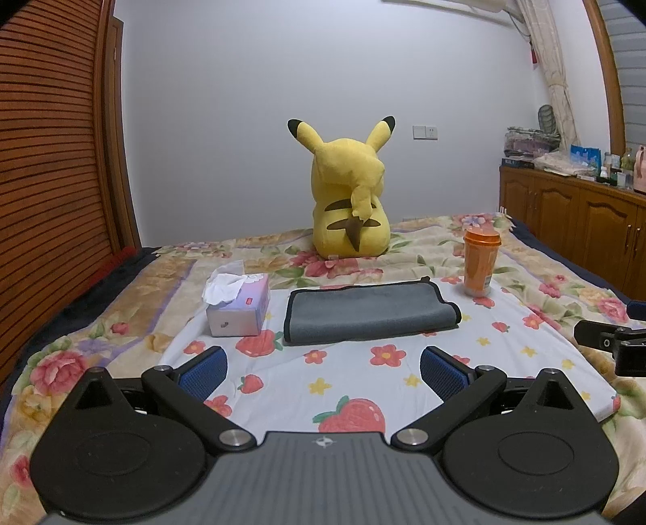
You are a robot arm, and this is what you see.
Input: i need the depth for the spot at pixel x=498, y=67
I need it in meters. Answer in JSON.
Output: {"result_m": 1.464}
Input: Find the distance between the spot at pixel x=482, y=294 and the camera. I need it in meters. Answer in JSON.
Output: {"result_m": 0.575}
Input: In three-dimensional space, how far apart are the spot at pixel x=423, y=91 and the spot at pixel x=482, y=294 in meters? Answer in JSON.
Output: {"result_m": 1.608}
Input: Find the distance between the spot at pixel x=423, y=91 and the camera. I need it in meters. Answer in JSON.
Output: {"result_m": 1.570}
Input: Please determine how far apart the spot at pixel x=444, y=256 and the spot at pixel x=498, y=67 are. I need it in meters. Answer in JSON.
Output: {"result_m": 1.778}
